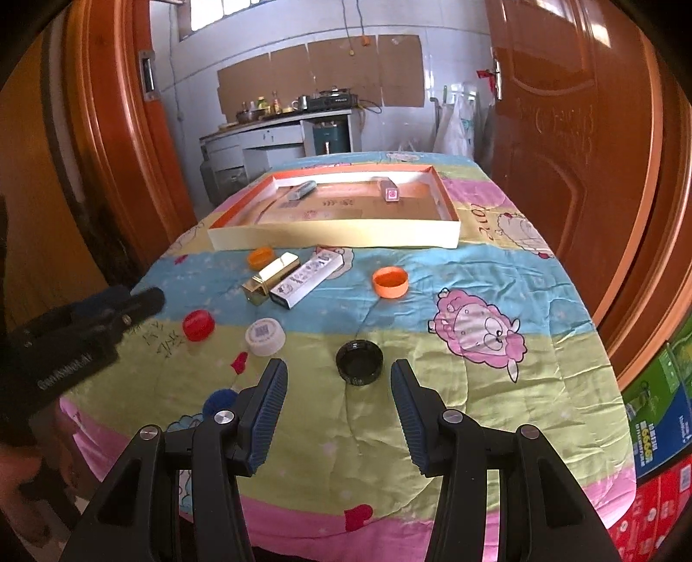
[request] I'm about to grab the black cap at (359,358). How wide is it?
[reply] It's about 0.030 m across.
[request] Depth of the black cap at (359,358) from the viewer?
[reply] It's about 0.168 m away.
